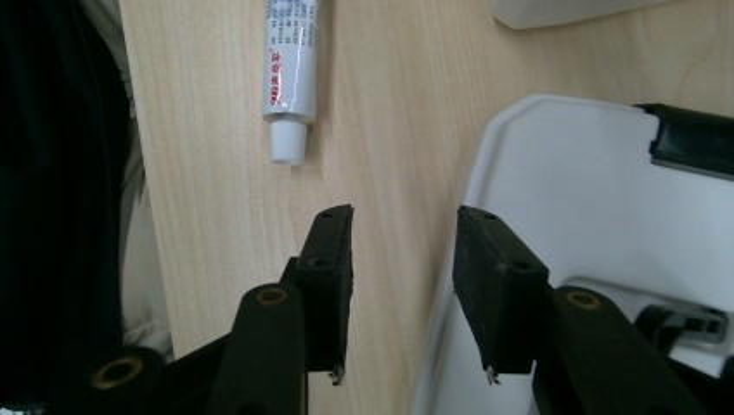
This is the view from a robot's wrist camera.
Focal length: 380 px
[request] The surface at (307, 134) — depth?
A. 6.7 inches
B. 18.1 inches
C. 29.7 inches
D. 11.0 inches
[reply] A. 6.7 inches
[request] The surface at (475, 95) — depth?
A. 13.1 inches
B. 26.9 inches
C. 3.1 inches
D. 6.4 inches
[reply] D. 6.4 inches
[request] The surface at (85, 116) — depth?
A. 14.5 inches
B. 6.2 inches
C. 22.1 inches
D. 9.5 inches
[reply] D. 9.5 inches
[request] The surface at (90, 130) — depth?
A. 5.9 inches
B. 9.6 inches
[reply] B. 9.6 inches
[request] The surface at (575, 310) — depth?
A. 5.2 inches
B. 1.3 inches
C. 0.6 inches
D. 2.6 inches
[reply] D. 2.6 inches
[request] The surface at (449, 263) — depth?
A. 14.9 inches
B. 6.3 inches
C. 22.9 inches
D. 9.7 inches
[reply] B. 6.3 inches
